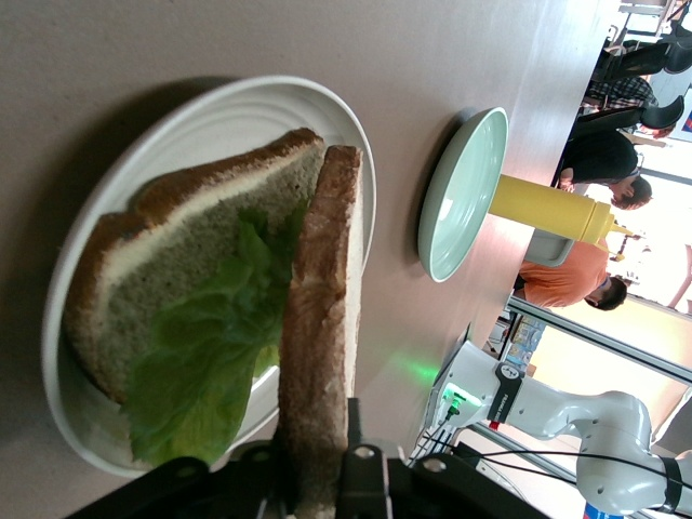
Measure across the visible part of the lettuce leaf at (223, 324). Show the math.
Physical span: about 12.0 cm
Opposite edges: (146, 461), (282, 222)
Apparent span = sqrt((282 - 146)^2 + (461 - 222)^2) = 275 px
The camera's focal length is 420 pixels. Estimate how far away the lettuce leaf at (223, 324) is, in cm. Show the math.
Distance = focal length * physical span / apparent span = 420 * 12.0 / 275 = 18.3 cm
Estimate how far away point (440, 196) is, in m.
0.39
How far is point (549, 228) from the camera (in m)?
0.62
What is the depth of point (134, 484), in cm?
10.4
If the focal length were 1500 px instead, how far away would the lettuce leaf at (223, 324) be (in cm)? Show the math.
Distance = focal length * physical span / apparent span = 1500 * 12.0 / 275 = 65.5 cm
